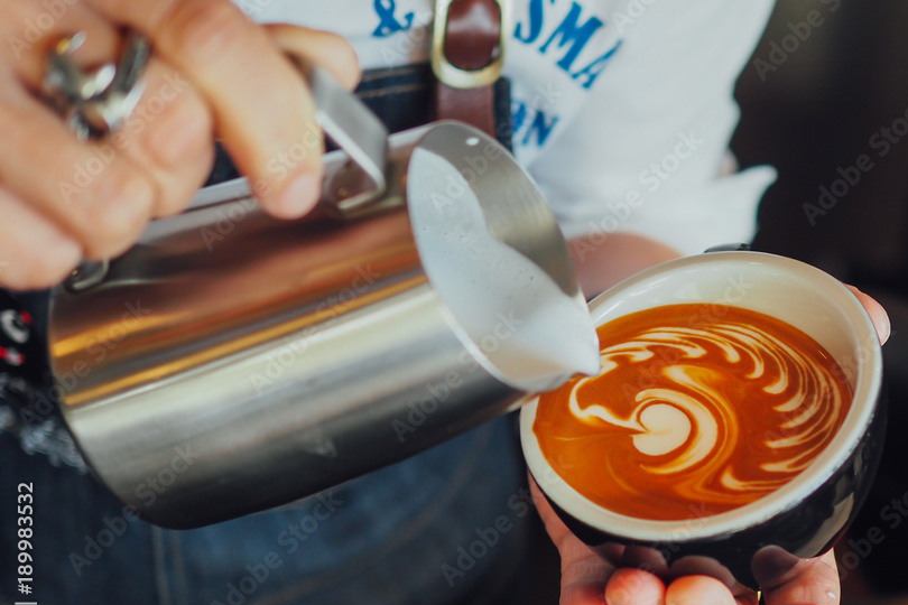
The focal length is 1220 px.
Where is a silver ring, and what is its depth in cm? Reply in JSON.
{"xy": [95, 86], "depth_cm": 26.6}
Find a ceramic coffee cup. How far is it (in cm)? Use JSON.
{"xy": [789, 503], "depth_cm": 32.1}
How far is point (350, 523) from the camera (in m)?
0.479
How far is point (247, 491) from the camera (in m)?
0.323
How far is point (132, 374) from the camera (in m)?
0.307
